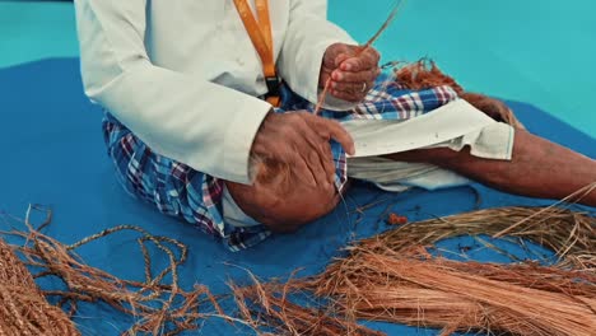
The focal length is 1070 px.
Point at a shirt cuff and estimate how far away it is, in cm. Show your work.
Location: (242, 140)
Edges: (231, 180), (255, 98)
Span in pixels = √((255 - 231)² + (180 - 98)²) = 85 px
Physical span ≈ 15.0 cm
Depth = focal length × physical span / span in pixels = 1070 × 15.0 / 85 = 188.8 cm
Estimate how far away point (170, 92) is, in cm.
197.4
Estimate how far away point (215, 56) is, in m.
2.241
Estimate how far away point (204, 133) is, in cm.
192.7
